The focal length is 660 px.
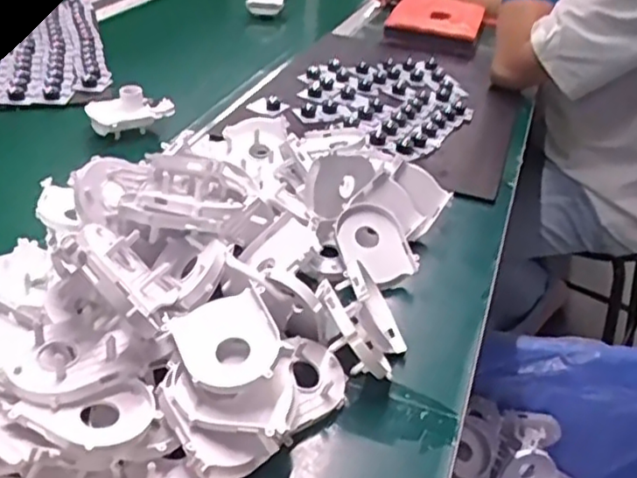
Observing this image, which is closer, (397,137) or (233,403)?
(233,403)

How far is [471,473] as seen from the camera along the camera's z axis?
2.443 ft

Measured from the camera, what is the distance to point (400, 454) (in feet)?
1.510

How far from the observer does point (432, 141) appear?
0.828 m

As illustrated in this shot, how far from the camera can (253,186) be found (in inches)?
25.23

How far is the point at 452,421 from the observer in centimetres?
48.8

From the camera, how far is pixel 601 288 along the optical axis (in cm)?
146.2

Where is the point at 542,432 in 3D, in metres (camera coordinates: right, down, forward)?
(0.280, 0.241, 0.822)

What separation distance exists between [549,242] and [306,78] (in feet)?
1.620

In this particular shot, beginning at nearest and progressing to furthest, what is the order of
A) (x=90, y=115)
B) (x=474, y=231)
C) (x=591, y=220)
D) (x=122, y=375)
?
(x=122, y=375)
(x=474, y=231)
(x=90, y=115)
(x=591, y=220)

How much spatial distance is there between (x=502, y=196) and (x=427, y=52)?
37.7cm

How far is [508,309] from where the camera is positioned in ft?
3.845

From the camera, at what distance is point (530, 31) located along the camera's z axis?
0.908m

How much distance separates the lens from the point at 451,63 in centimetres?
100.6

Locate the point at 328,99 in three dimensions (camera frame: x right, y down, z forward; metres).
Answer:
(0.014, -0.192, 0.904)

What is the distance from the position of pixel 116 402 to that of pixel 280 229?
0.220 meters

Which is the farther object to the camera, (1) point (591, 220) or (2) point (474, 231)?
(1) point (591, 220)

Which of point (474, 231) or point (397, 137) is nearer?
point (474, 231)

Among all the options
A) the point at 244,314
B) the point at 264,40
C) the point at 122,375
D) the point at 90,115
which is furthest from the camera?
the point at 264,40

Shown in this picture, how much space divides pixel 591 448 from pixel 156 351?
2.062 feet

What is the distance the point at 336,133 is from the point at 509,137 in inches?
10.01

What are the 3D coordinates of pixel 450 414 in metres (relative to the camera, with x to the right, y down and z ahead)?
(0.098, 0.131, 0.492)

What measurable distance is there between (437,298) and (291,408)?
0.699 ft
